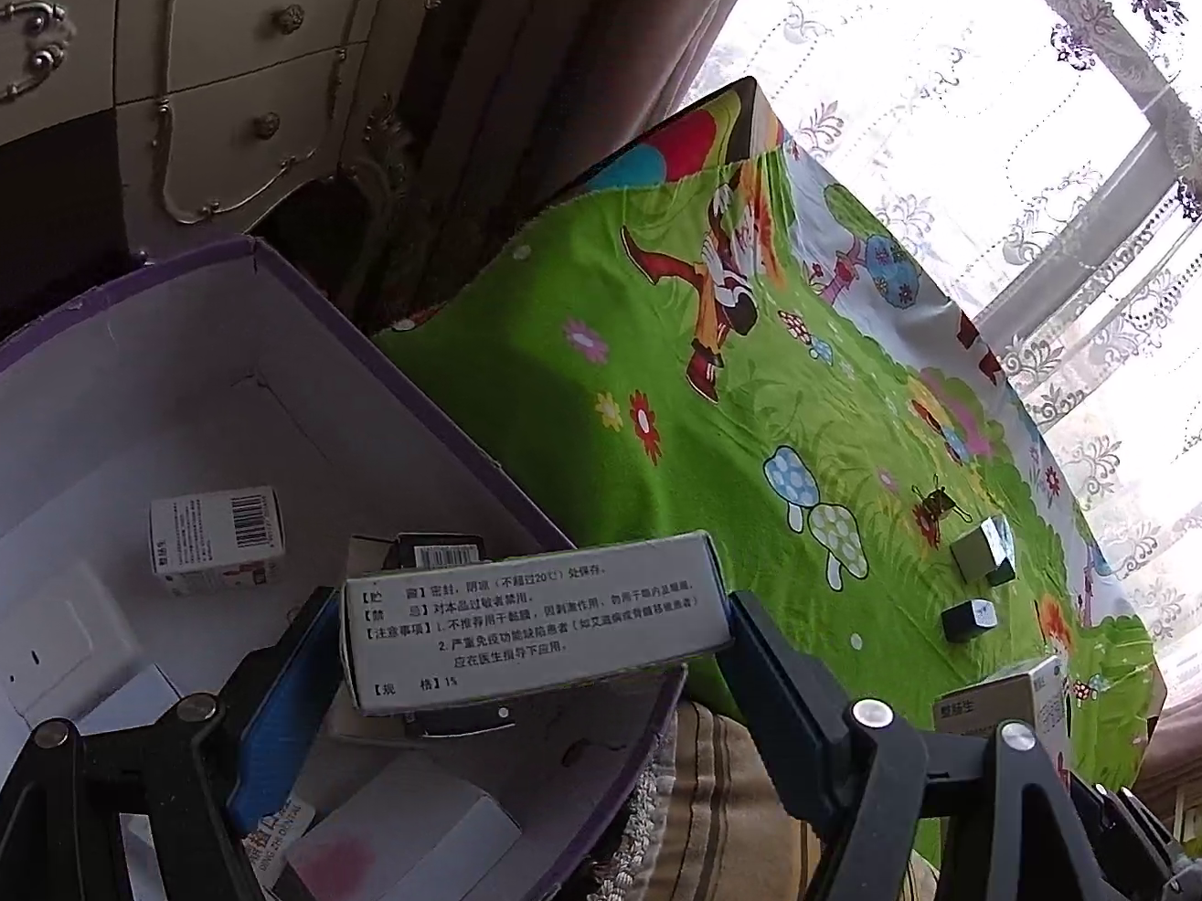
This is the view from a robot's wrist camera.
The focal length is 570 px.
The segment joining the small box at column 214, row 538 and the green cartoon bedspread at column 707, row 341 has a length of 32 centimetres.
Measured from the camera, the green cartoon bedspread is 36 centimetres away.
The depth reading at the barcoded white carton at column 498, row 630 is 9 centimetres.
